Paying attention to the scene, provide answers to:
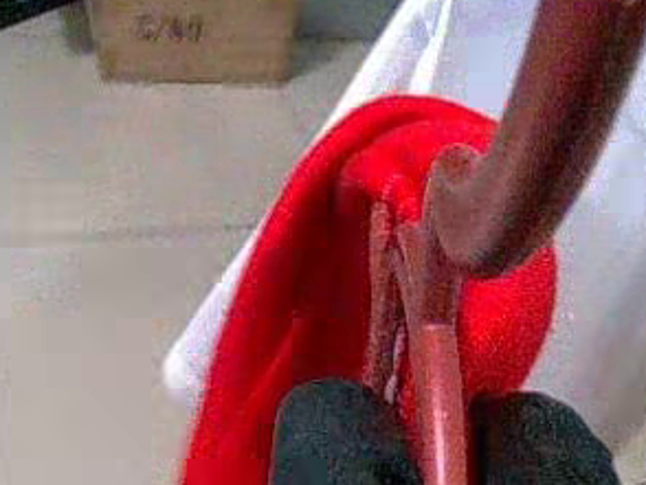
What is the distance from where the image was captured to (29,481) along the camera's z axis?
93.3cm

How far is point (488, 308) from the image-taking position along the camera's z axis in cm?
9.2

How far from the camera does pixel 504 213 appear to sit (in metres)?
0.060

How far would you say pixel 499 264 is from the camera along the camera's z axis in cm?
6.2

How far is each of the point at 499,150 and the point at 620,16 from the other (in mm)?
11

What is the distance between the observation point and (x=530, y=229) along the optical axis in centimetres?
6.0

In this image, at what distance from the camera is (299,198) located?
16.0 cm

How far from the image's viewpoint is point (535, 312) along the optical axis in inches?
3.74

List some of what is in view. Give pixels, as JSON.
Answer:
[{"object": "dark red hanger", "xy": [541, 113]}]

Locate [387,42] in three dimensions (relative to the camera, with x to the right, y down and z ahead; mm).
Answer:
(29, -85, 393)

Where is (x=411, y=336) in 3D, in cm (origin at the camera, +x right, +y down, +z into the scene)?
(0.9, 0.9, 8.5)

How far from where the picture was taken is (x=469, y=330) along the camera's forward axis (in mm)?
91
